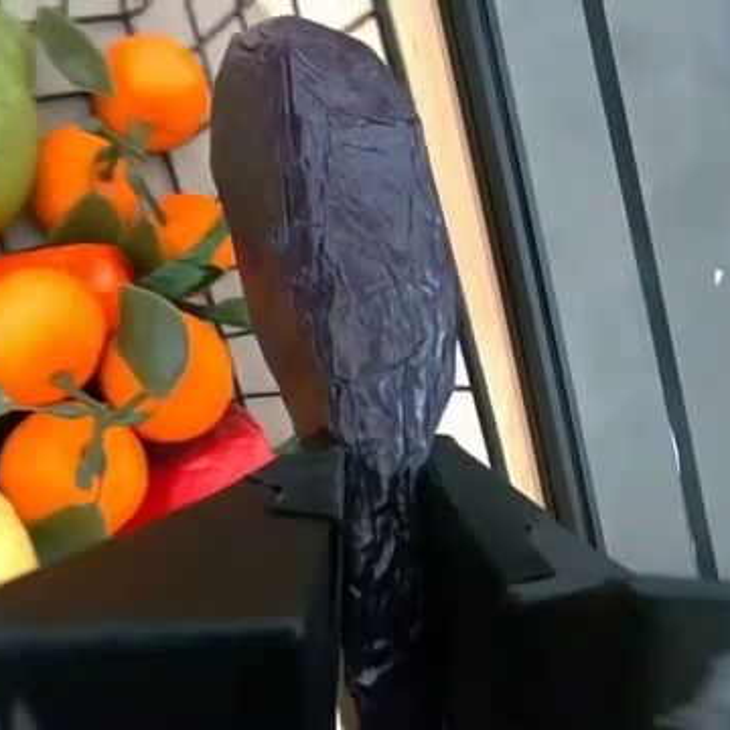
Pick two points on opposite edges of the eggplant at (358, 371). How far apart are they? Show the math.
True size: about 2.7 cm
Opposite edges: (283, 392), (456, 346)
Apparent size = sqrt((456 - 283)^2 + (392 - 346)^2) = 179 px
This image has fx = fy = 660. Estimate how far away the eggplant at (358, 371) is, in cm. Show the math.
Depth = focal length * true size / apparent size = 660 * 2.7 / 179 = 10.0 cm
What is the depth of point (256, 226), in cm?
10.5
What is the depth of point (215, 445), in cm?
21.7
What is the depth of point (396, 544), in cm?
8.6
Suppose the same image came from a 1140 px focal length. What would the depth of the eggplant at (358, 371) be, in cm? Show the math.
Depth = focal length * true size / apparent size = 1140 * 2.7 / 179 = 17.2 cm
